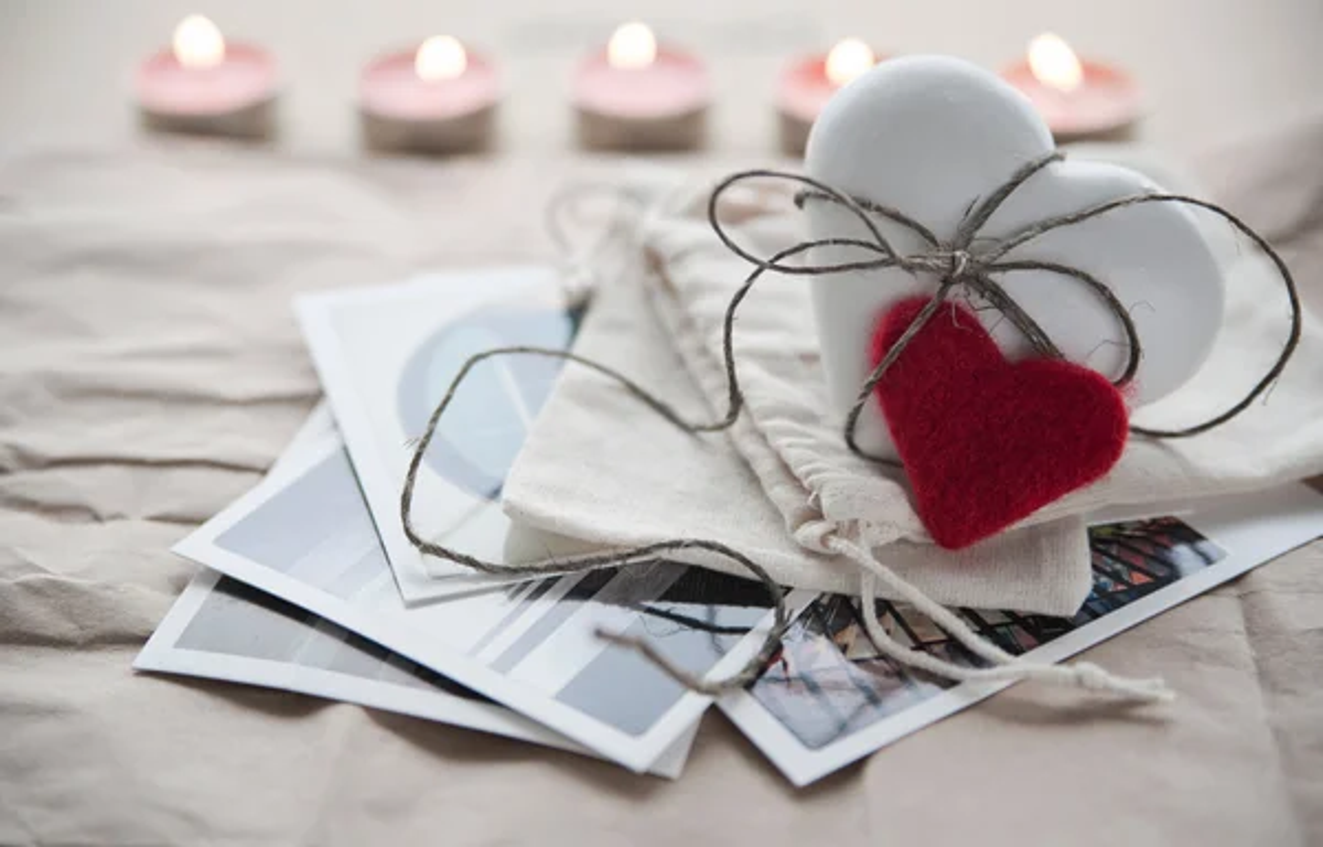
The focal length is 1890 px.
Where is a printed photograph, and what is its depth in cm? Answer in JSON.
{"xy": [878, 687], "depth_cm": 33.7}
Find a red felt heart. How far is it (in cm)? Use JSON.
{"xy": [988, 424], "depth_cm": 34.0}
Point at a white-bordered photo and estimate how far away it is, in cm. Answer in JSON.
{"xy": [501, 623], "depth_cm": 34.5}
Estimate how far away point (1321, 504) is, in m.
0.373
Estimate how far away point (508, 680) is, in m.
0.333
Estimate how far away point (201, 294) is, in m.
0.438
